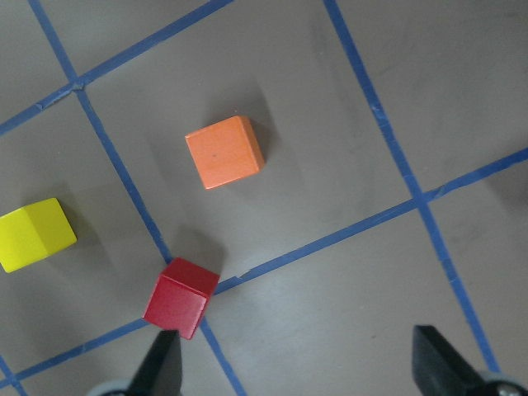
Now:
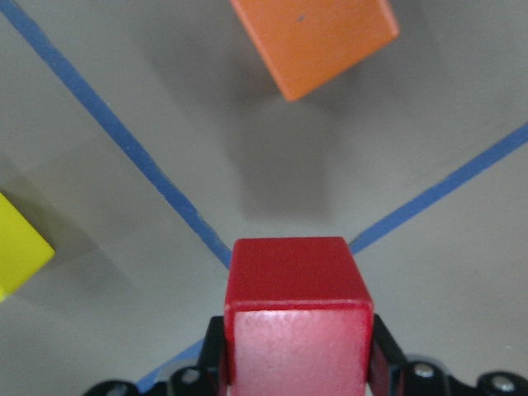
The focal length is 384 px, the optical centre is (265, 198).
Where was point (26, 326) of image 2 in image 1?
[47, 281]
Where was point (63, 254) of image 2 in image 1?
[81, 242]
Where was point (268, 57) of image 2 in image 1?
[198, 168]
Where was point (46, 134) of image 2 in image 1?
[90, 175]
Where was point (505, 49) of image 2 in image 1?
[340, 182]
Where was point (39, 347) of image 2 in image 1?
[51, 296]
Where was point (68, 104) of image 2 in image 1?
[105, 162]
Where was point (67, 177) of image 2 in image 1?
[94, 200]
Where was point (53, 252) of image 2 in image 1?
[75, 240]
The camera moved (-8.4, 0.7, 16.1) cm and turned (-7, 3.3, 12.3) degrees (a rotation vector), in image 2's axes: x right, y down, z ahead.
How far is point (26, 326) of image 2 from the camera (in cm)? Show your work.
In image 1: (47, 281)
Lens distortion: small
Without the rotation = (47, 281) rotated by (7, -3.3, -12.3) degrees = (41, 282)
Shift in y = 282 - 326 = -44 px
Pixels from centre = 282 - 198 = 84 px
Depth = (focal length * move down - pixels from centre * move ahead) / shift = (384 * 0.7 - 84 * 16.1) / (-44) = (268.8 - 1352.4) / (-44) = -1083.6 / (-44) = 24.6 cm
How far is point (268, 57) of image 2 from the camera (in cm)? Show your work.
In image 1: (198, 168)
Lens distortion: small
Without the rotation = (198, 168) rotated by (7, -3.3, -12.3) degrees = (164, 138)
Shift in x = 164 - 268 = -104 px
Pixels from centre = 164 - 265 = -101 px
Depth = (focal length * move right - pixels from centre * move ahead) / shift = (384 * (-8.4) - (-101) * 16.1) / (-104) = (-3225.6 - (-1626.1)) / (-104) = -1599.5 / (-104) = 15.4 cm
